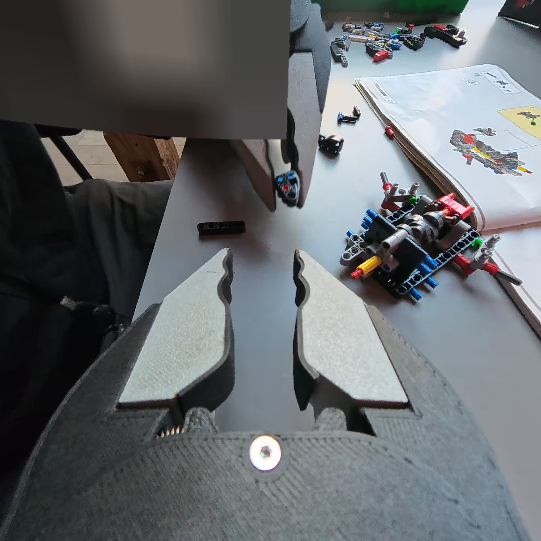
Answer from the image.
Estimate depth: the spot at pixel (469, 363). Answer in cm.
Close to 16.3 cm.
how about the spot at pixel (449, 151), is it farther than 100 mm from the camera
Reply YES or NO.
YES.
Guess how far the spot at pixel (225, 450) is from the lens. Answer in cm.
That's 4.9 cm.
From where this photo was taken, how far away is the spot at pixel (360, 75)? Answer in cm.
Roughly 35.6 cm.
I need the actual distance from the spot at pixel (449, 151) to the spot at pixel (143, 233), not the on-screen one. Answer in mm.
Straight line: 380 mm.
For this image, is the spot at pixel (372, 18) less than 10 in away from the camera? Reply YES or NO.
NO.
